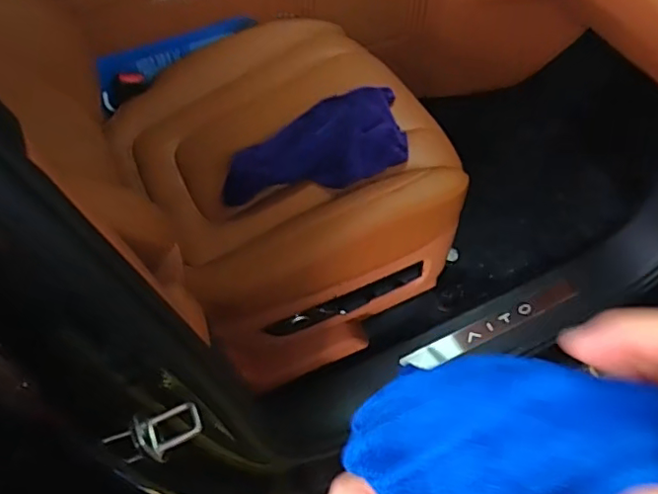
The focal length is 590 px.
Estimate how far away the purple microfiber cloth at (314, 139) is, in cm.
96.5
